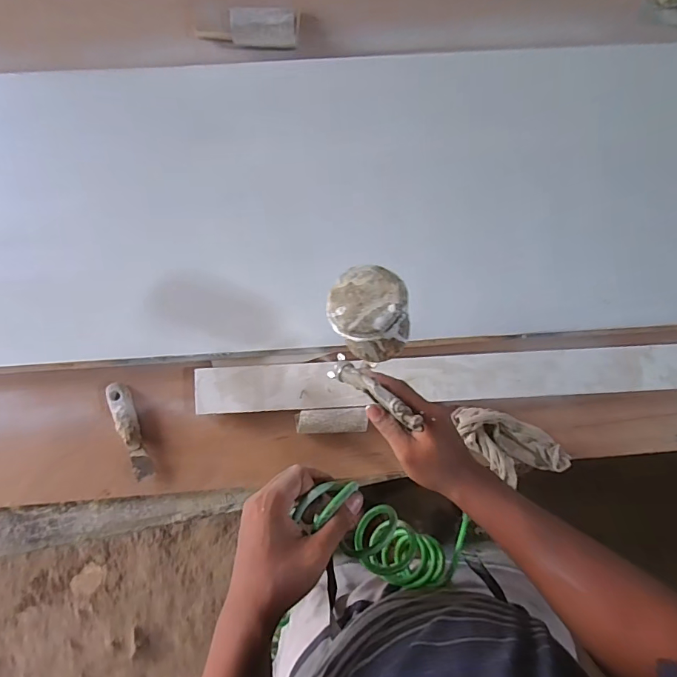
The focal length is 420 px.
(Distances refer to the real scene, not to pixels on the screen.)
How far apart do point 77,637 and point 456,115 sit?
1698mm

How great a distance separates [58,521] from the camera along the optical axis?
623 mm

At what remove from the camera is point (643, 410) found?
0.675 metres

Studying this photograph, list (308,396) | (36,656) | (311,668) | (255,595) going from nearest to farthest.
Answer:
(255,595)
(311,668)
(308,396)
(36,656)

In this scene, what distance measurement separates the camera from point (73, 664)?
1243mm

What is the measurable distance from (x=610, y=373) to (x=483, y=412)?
20.1 centimetres

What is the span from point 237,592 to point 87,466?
1.331 ft

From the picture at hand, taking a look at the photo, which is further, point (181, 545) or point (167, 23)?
point (181, 545)

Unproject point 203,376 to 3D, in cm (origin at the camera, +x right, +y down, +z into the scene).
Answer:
(-20.4, 5.7, 63.3)

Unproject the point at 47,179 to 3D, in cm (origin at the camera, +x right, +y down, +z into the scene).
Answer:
(-47.8, -26.1, 69.0)

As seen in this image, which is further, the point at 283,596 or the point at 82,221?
the point at 82,221

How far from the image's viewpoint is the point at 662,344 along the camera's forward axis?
0.650 m

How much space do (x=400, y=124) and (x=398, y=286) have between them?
0.462 metres

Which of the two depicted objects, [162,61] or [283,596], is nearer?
[283,596]

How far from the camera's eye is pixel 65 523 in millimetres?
623

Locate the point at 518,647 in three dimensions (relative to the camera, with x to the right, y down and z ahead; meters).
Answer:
(0.146, 0.251, 0.342)

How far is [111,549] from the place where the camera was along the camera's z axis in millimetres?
1287

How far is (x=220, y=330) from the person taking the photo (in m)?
0.679

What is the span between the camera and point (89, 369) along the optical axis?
0.637 meters

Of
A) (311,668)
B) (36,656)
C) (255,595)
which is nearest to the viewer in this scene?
(255,595)

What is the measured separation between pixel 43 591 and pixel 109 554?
0.208m

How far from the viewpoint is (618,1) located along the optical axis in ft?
2.367

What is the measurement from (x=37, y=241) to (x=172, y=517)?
49.4 cm
